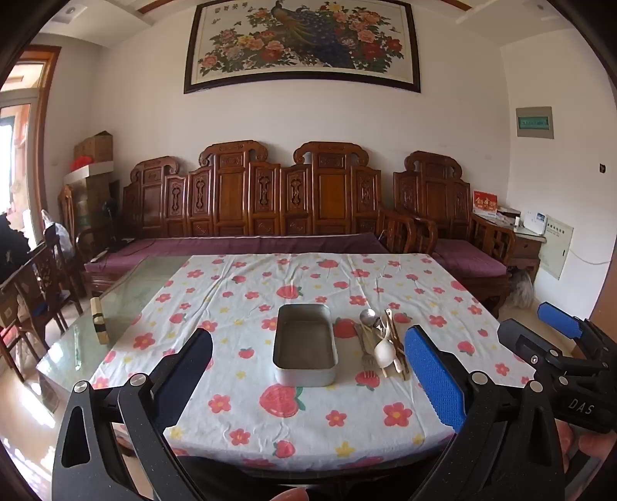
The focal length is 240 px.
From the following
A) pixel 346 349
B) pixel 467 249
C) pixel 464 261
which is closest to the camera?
pixel 346 349

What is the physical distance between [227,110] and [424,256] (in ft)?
5.30

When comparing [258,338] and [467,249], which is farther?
[467,249]

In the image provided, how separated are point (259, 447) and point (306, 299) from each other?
0.46 meters

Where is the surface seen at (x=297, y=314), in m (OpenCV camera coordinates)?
(-0.026, 0.130, 0.585)

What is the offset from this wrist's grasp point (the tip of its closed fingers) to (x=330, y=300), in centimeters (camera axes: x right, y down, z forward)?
(6.6, 7.8, 55.7)

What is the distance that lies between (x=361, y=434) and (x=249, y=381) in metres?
0.23

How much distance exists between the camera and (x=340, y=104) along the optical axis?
1409mm

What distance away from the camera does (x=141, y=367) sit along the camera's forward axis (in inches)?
15.81

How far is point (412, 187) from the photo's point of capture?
1.56 meters

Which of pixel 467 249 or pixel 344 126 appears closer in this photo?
pixel 467 249

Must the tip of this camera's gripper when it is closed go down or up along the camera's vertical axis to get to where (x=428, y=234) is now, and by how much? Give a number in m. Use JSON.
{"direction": "up", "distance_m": 0.196}

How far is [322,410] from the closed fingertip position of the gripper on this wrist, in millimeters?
323

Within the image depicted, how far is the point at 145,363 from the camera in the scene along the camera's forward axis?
41.5 centimetres

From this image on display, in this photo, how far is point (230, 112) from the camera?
55.76 inches

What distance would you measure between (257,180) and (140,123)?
124.0 centimetres

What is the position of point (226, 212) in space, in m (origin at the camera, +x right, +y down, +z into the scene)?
(-0.580, -0.354, 1.592)

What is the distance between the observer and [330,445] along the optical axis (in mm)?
293

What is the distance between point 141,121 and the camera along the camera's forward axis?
136.6 centimetres

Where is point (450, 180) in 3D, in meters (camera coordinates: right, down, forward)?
(1.110, -0.635, 1.532)

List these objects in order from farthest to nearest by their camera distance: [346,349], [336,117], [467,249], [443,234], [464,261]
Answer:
[443,234]
[336,117]
[467,249]
[464,261]
[346,349]

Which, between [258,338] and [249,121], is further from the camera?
[249,121]

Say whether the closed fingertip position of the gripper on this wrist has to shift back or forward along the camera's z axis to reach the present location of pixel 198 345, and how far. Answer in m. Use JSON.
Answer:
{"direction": "back", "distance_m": 0.034}

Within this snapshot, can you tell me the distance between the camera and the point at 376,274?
840 millimetres

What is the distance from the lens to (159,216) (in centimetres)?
158.6

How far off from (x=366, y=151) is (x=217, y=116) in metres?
1.13

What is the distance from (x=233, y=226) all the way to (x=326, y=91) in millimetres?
1186
